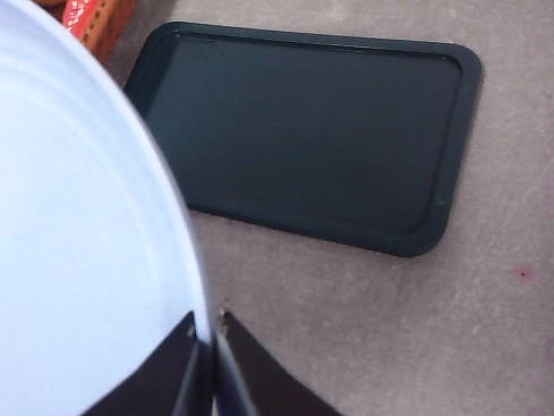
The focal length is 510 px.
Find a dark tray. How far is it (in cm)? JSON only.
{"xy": [318, 136], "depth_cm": 37.5}
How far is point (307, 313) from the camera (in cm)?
33.4
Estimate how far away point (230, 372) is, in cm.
10.0
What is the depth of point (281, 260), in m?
0.352
